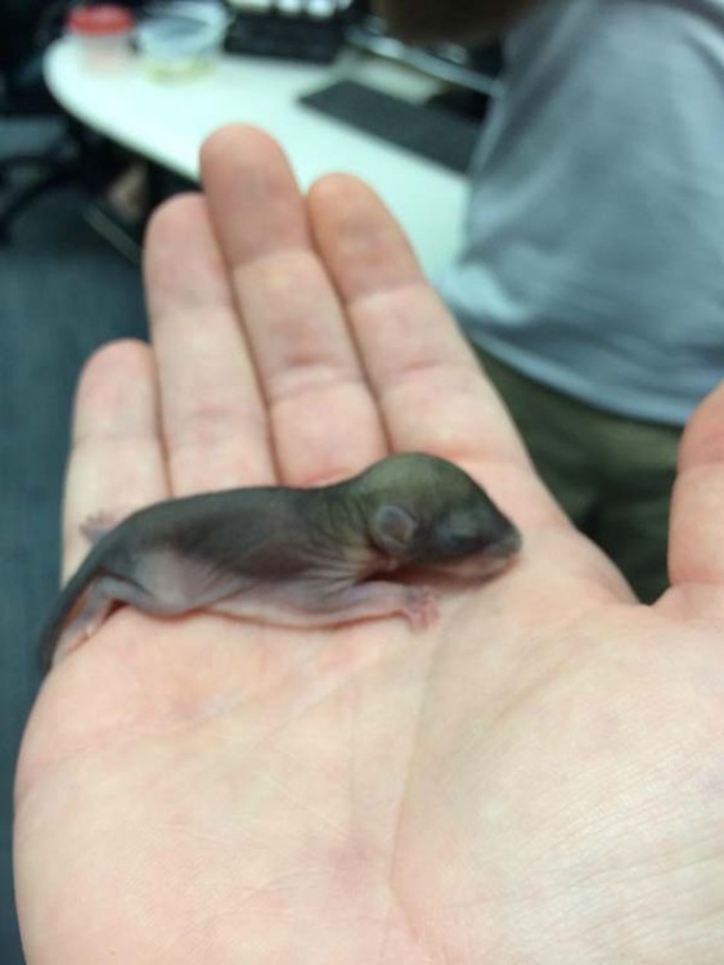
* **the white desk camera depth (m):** 2.6
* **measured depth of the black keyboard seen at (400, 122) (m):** 2.6
